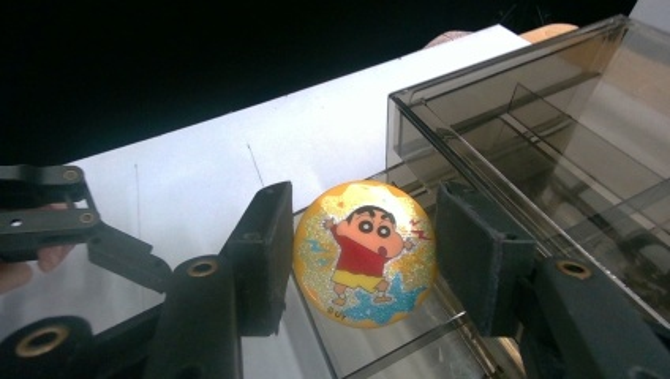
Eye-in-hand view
By how much does the camera's distance to point (120, 22) exceed its distance to point (215, 217)? Tell me briefly. Close to 29.6 cm.
What's the distance from my viewpoint to the round yellow badge? Answer in a sentence. If it isn't there, say unknown. I'd estimate 8.3 cm.
Please report the distance between the lens and point (293, 363). Answer in a sentence. The camera is 18.0 cm from point (293, 363).
